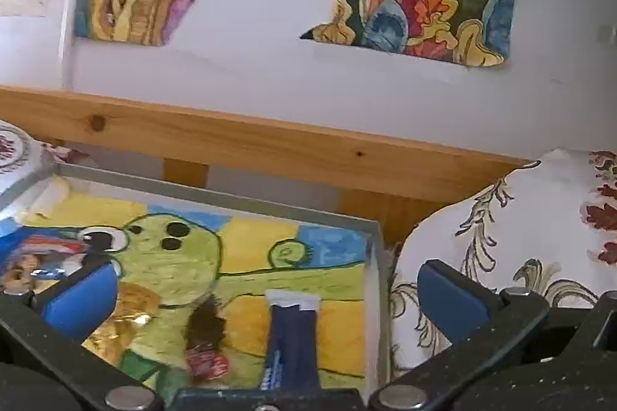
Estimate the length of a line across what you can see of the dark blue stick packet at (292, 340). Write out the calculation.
Actual size ~ 3.3 cm
Edge pixels: (267, 340), (317, 341)
Size in the image = sqrt((317 - 267)**2 + (341 - 340)**2) = 50 px
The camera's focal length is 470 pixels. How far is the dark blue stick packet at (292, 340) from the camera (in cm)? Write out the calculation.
Depth = focal length * actual size / size in the image = 470 * 3.3 / 50 = 31.0 cm
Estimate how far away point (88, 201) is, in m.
0.461
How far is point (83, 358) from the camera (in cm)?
6.4
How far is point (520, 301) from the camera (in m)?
0.081
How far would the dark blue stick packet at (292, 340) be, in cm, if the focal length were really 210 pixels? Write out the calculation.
Depth = focal length * actual size / size in the image = 210 * 3.3 / 50 = 13.9 cm
